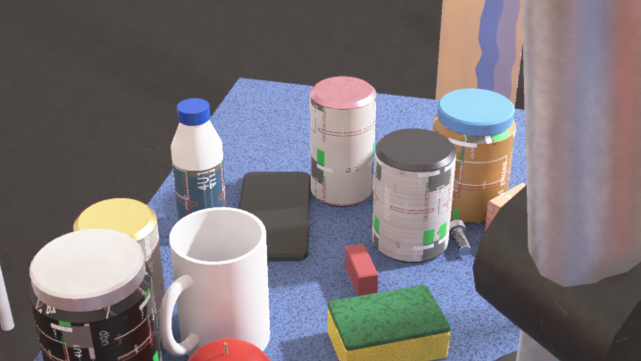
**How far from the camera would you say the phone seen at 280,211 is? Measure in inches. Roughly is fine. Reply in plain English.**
Looks like 37 in.

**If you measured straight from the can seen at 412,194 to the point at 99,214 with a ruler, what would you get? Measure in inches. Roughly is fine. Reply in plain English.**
About 11 in apart.

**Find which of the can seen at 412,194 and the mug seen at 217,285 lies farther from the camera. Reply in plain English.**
The can sits farther back.

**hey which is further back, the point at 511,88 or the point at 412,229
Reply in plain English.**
That's the point at 511,88.

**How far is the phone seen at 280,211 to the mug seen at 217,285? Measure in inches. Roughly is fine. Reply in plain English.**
Around 9 in.

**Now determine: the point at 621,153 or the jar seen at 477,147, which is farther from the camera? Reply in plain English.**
The jar seen at 477,147 is deeper.

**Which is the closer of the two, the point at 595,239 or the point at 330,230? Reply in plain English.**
The point at 595,239.

